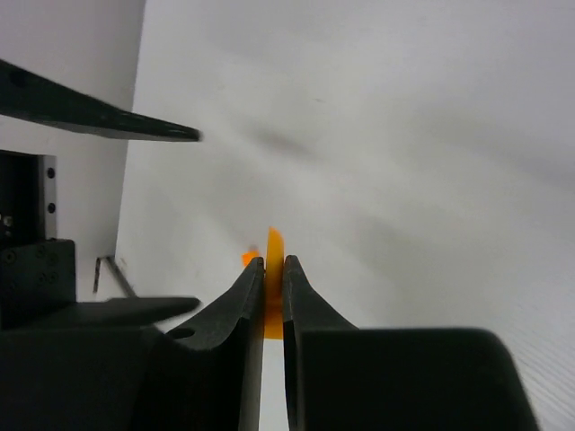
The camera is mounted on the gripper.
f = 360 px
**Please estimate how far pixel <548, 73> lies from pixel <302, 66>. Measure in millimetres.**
Measured point to point, pixel <548, 73> and pixel <302, 66> are 187 millimetres apart.

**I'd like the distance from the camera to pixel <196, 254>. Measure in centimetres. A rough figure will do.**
Looking through the camera, pixel <196, 254> is about 47 centimetres away.

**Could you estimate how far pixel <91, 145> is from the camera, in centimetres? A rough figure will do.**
From the viewpoint of this photo, pixel <91, 145> is 66 centimetres away.

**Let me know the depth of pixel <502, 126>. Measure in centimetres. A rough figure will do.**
Seen from the camera, pixel <502, 126> lies at a depth of 21 centimetres.

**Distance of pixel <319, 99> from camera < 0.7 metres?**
yes

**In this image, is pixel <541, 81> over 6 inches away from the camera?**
yes

